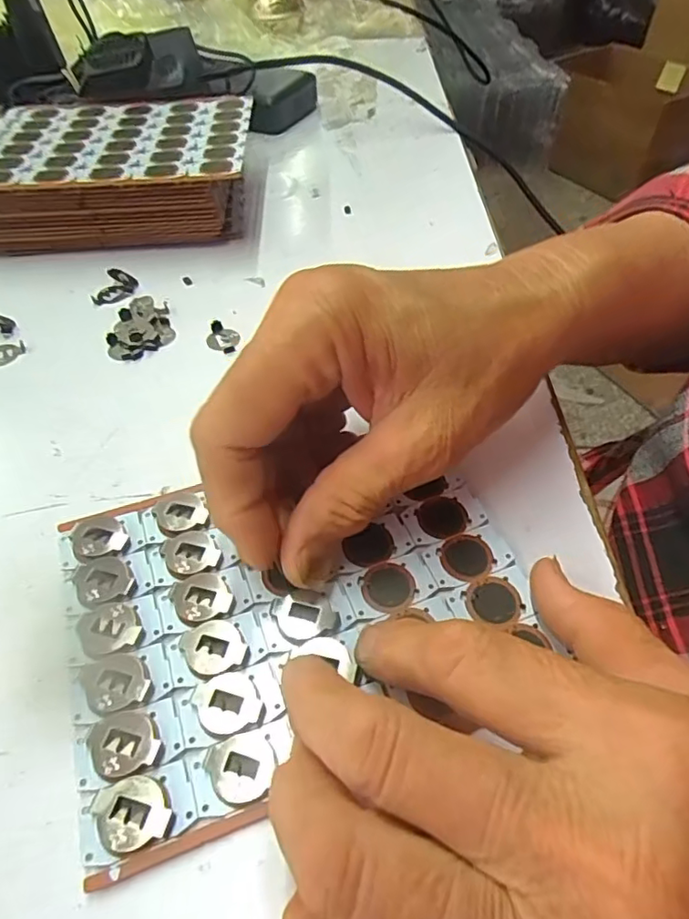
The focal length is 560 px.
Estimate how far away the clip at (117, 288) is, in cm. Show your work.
Opposite edges: (120, 268), (98, 306)
Physical span ≈ 2.4 cm
Span in pixels = sqrt((120 - 98)^2 + (306 - 268)^2) = 44 px
Depth = focal length * physical span / span in pixels = 560 * 2.4 / 44 = 30.5 cm
